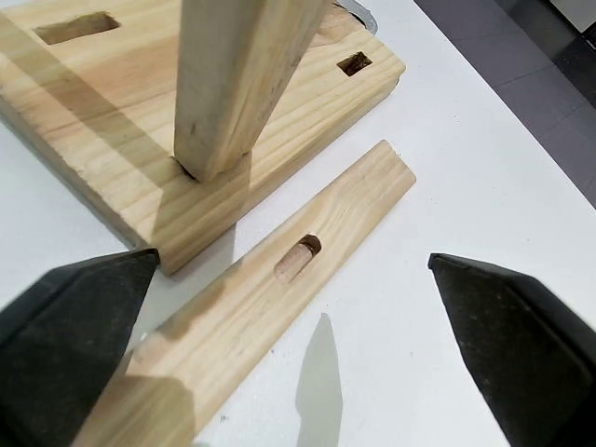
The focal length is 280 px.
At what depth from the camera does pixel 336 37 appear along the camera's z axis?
20.9cm

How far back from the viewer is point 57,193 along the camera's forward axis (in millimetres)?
121

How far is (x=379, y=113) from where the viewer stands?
237 millimetres

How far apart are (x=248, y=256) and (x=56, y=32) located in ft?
0.467

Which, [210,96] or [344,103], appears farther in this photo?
[344,103]

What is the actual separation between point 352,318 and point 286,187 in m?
0.084

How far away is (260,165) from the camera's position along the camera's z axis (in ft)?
0.454

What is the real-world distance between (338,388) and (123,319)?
9.8 cm

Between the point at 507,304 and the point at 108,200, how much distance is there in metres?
0.129

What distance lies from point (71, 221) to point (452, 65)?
38.4 centimetres

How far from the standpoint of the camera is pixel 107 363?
0.073 m

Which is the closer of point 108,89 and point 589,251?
point 108,89

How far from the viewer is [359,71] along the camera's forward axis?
0.667 ft

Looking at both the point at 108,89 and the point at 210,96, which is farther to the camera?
the point at 108,89

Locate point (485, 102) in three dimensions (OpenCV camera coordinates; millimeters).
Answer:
(208, -150, 311)

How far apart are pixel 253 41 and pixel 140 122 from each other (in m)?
0.078

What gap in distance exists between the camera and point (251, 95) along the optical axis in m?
0.090

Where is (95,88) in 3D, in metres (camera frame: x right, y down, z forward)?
(-0.088, -0.065, 0.123)

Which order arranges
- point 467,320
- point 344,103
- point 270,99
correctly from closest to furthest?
1. point 467,320
2. point 270,99
3. point 344,103

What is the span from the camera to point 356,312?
0.496 ft

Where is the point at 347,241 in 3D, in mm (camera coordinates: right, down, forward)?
(26, 1, 141)

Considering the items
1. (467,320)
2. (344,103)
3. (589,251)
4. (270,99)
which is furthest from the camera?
(589,251)

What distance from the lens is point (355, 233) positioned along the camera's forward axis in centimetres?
14.5
